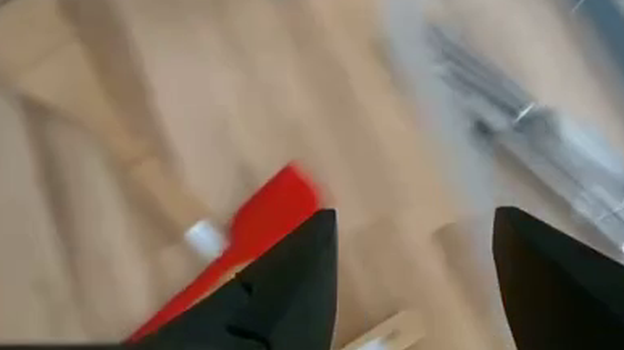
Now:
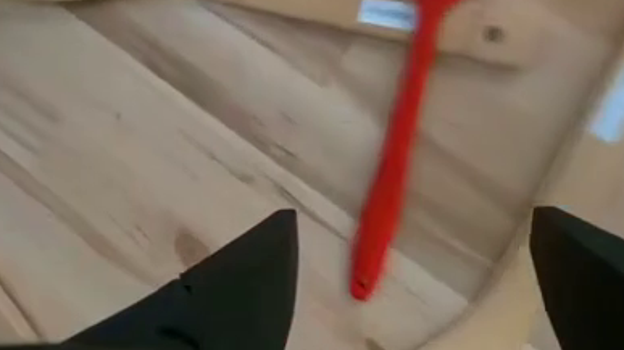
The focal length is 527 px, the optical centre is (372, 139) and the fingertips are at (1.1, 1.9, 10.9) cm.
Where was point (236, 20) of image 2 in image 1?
[115, 182]
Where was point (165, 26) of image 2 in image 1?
[71, 154]
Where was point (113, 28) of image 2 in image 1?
[36, 133]
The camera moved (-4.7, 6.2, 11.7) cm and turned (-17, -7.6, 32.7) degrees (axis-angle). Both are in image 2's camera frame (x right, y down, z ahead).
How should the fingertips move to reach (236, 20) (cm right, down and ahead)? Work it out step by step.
Same point in image 1: (115, 182)
Lens distortion: small
Corrected for the turn = (115, 182) rotated by (17, 7.6, -32.7) degrees = (214, 140)
Shift in y = 140 - 20 = 120 px
Pixels from centre = 140 - 139 = 1 px
Depth = (focal length × move down - pixels from centre × move ahead) / shift = (527 × 6.2 - 1 × 11.7) / 120 = (3267.4 - 11.7) / 120 = 3255.7 / 120 = 27.1 cm
Right of the camera = (x - centre x) × depth / focal length = (236 - 372) × 27.1 / 527 = -7.0 cm
Down from the camera = (y - centre y) × depth / focal length = (20 - 139) × 27.1 / 527 = -6.1 cm
From the fingertips = (right, down, depth) - fingertips = (-7.0, -6.1, 27.1) - (1.1, 1.9, 10.9) = (-8.1, -8.0, 16.2) cm
Between the fingers? no
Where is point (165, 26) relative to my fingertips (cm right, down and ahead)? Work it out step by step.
Same point in image 1: (71, 154)
Lens distortion: small
Corrected for the turn = (71, 154) rotated by (17, 7.6, -32.7) degrees = (166, 140)
Shift in y = 140 - 26 = 114 px
Pixels from centre = 140 - 139 = 1 px
Depth = (focal length × move down - pixels from centre × move ahead) / shift = (527 × 6.2 - 1 × 11.7) / 114 = (3267.4 - 11.7) / 114 = 3255.7 / 114 = 28.6 cm
Right of the camera = (x - centre x) × depth / focal length = (165 - 372) × 28.6 / 527 = -11.2 cm
Down from the camera = (y - centre y) × depth / focal length = (26 - 139) × 28.6 / 527 = -6.1 cm
From the fingertips = (right, down, depth) - fingertips = (-11.2, -6.1, 28.6) - (1.1, 1.9, 10.9) = (-12.3, -8.0, 17.7) cm
Between the fingers? no
